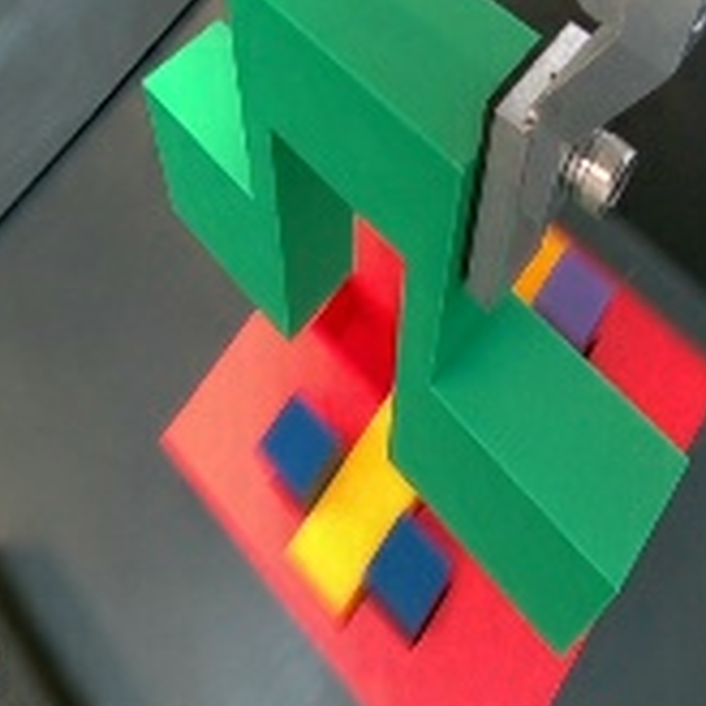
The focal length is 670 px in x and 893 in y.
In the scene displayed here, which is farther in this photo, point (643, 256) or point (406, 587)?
point (643, 256)

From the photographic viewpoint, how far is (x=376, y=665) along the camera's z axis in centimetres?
35.8

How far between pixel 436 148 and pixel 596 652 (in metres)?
0.354

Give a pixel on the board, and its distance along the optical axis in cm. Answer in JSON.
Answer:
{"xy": [492, 665], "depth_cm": 35.4}

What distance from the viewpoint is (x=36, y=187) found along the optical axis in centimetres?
51.8

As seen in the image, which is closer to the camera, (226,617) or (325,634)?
(325,634)

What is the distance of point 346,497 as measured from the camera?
0.354 metres

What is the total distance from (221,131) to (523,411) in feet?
0.334

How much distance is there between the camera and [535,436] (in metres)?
0.155

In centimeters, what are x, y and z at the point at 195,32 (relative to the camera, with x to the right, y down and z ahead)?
(-13.1, -20.0, 54.3)

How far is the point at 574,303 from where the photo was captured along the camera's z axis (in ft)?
1.123

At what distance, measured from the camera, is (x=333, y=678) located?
1.343 feet

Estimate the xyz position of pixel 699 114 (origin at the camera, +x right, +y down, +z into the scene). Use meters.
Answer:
(0.196, -0.102, 0.375)

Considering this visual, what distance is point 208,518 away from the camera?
0.440m

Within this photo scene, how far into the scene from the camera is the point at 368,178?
0.133 m

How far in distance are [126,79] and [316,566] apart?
0.357 meters

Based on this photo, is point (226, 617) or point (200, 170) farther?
point (226, 617)

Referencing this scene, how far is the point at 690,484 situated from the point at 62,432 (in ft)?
1.352
